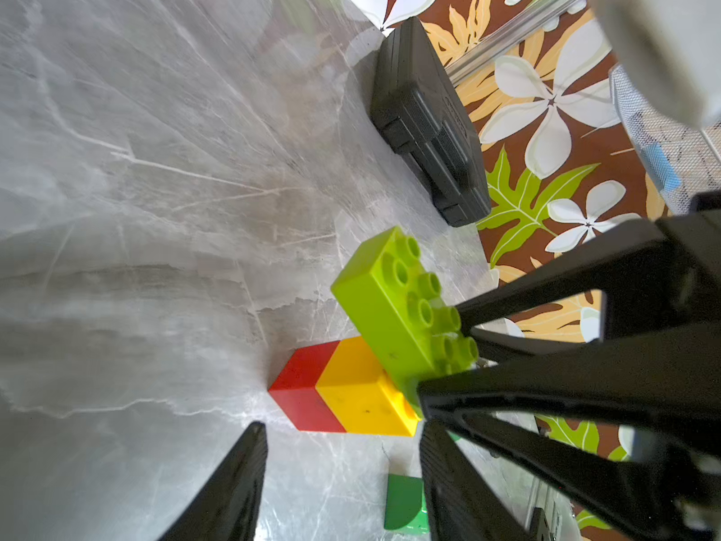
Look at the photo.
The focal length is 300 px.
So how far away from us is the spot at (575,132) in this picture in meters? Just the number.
0.585

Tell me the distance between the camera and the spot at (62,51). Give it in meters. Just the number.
0.128

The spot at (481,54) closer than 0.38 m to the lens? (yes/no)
no

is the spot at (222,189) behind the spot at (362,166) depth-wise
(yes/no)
no

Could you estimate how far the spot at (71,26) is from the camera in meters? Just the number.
0.134

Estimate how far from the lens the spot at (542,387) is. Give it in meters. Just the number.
0.082

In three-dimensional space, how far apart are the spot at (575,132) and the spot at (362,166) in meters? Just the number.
0.494

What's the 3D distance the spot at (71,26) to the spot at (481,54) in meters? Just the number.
0.720

